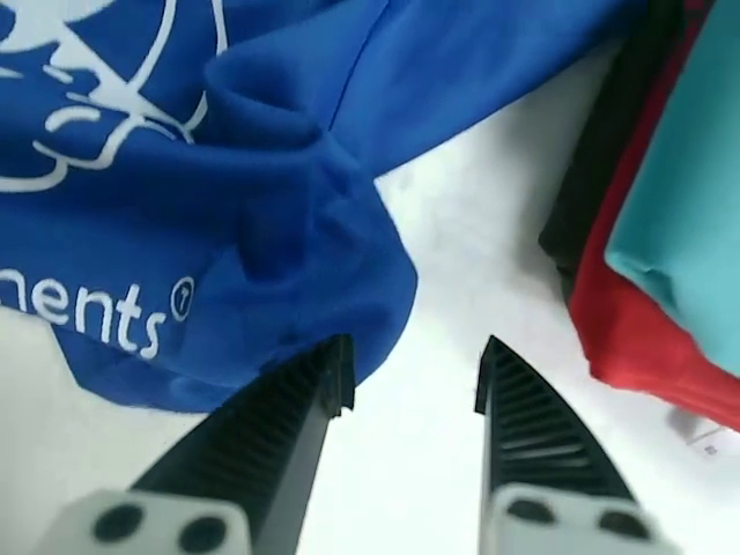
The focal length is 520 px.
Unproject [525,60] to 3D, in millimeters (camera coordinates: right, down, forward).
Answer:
(45, -67, 162)

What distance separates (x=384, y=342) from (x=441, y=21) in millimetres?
101

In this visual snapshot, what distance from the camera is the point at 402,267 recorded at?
0.554ft

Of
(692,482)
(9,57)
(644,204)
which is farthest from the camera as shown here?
(692,482)

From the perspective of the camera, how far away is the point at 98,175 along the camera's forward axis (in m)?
0.155

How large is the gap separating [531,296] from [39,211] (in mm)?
160

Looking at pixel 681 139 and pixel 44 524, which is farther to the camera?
pixel 44 524

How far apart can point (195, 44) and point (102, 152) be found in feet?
0.139

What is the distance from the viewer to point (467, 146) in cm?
17.0

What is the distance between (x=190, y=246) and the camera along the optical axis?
16.4 cm

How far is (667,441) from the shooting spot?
0.195 metres

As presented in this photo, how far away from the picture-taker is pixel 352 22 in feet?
0.489

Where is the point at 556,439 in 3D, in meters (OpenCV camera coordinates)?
(0.031, 0.029, 0.093)

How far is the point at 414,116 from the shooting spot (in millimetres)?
165

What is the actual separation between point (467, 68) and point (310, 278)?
0.081 m

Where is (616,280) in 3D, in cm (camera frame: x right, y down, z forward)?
(6.5, 0.1, 14.4)

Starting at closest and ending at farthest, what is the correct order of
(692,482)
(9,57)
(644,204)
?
(644,204), (9,57), (692,482)

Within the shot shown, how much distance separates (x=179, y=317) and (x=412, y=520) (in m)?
0.110

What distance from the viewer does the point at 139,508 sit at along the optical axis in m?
0.073

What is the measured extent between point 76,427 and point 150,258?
0.210 feet

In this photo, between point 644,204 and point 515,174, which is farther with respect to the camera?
point 515,174

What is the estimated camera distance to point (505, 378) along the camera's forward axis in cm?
11.4
